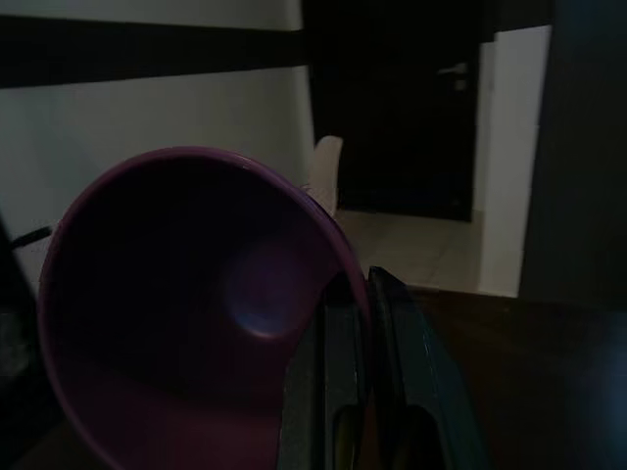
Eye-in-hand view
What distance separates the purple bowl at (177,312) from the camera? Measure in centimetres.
Estimated at 13.8 centimetres.
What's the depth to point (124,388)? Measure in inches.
4.5 inches, roughly.
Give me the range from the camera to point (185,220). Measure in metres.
I'd estimate 0.122 metres.
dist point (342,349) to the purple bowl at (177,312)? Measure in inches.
I'd say 3.3 inches.
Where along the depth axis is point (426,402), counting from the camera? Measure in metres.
0.066 metres, roughly.
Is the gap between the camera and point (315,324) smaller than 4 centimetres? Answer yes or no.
No
